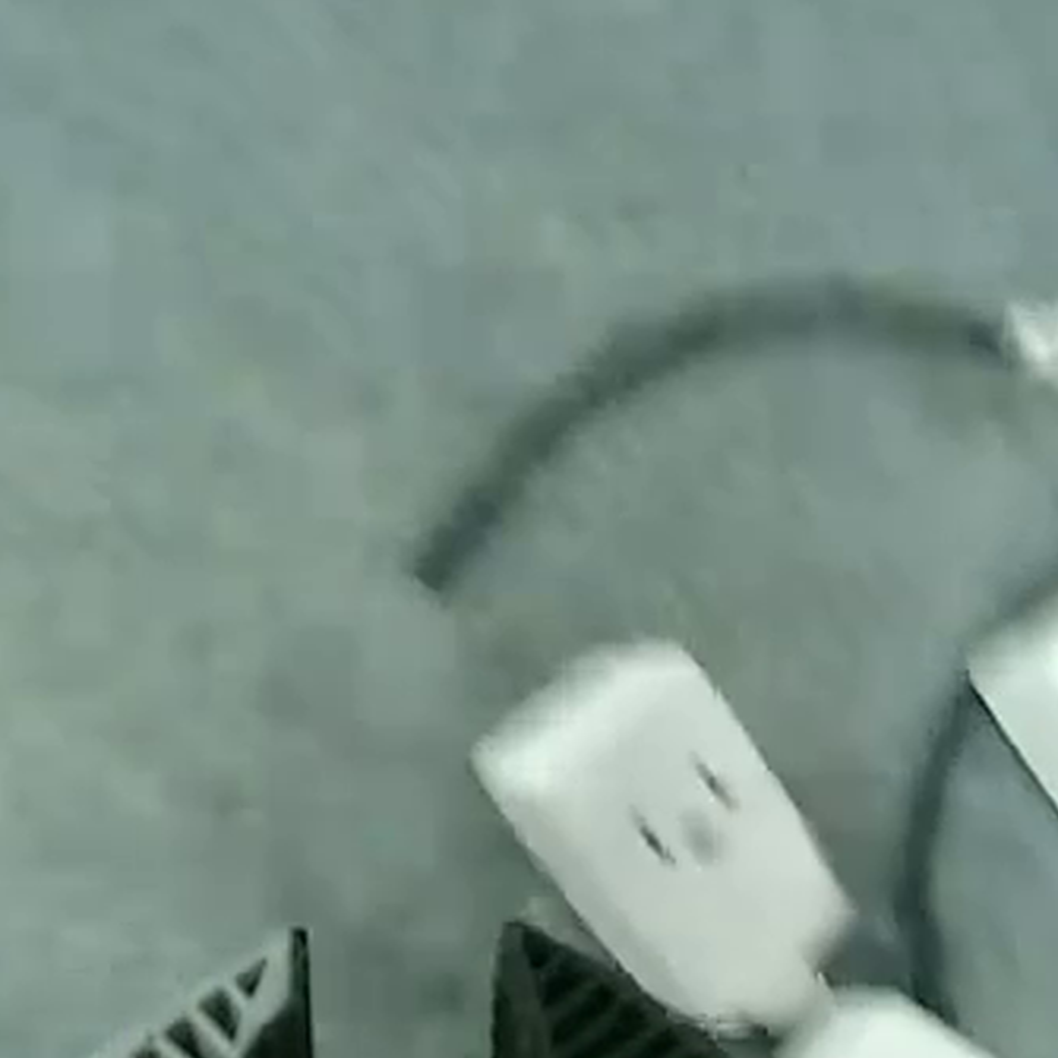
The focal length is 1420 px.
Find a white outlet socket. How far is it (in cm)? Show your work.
Pixel: (623, 775)
Edge pixels: (583, 918), (773, 776)
Size in the image = √((773 − 583)² + (918 − 776)²) = 237 px
Real size ≈ 3.3 cm
Distance from the camera = focal length × real size / size in the image = 1420 × 3.3 / 237 = 19.8 cm
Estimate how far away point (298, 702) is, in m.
0.218
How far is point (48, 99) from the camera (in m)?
0.252
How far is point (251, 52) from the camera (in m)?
0.261
